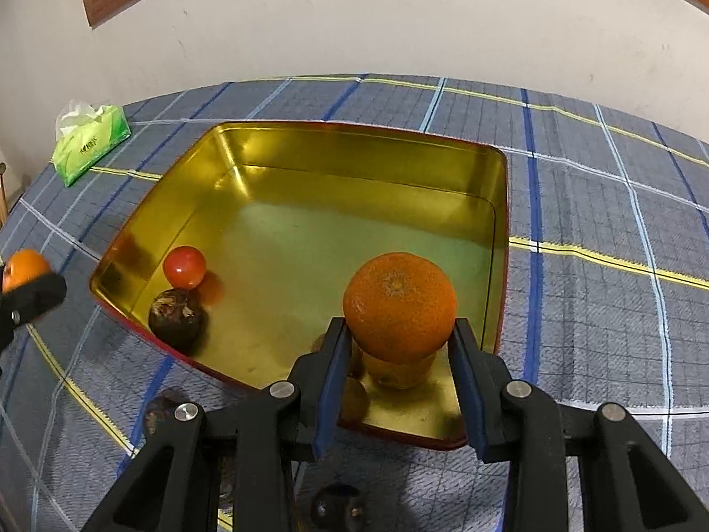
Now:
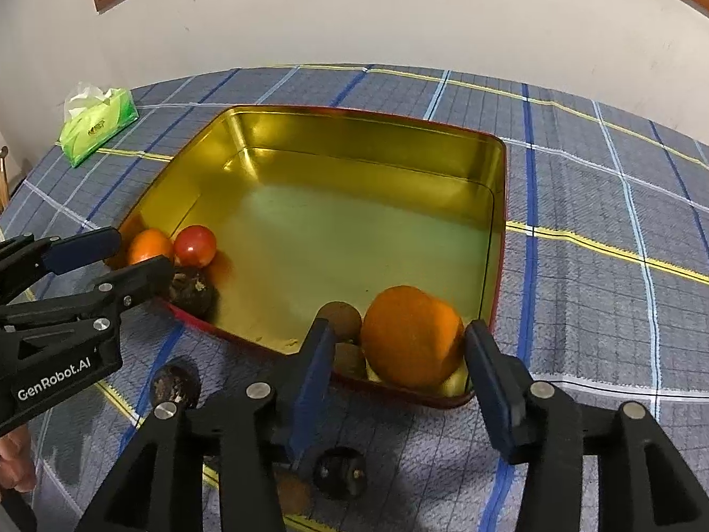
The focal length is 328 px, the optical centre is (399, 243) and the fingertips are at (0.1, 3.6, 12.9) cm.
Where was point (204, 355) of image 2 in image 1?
[195, 386]
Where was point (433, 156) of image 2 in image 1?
[431, 170]
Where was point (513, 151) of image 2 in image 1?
[514, 161]
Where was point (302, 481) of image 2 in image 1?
[301, 515]
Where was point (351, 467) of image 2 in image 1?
[349, 506]
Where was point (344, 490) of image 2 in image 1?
[342, 528]
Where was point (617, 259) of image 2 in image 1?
[625, 272]
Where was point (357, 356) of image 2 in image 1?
[356, 391]
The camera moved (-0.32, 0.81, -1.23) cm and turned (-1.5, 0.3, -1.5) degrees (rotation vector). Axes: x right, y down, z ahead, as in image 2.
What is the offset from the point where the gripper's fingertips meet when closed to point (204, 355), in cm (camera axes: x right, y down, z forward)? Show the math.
Same point in image 1: (195, 386)
Lens distortion: too large to triangulate
Depth ≈ 16.3 cm
Right of the camera ≈ -11.7 cm
Down from the camera ≈ 6.7 cm
Offset = (right, down, depth) - fingertips = (-11.7, 6.7, 16.3) - (0.1, 3.6, 12.9) = (-11.8, 3.1, 3.4) cm
Between the fingers? no
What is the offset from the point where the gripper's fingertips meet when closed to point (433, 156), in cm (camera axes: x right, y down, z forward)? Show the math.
Same point in image 1: (431, 170)
Lens distortion: small
Without the rotation = (431, 170) rotated by (1.5, -0.3, 1.5) degrees = (431, 162)
Shift in y = 162 - 156 = 6 px, too small to triangulate
Depth ≈ 24.1 cm
Right of the camera ≈ 2.6 cm
Down from the camera ≈ -6.6 cm
Offset = (right, down, depth) - fingertips = (2.6, -6.6, 24.1) - (0.1, 3.6, 12.9) = (2.5, -10.2, 11.2) cm
Between the fingers? no
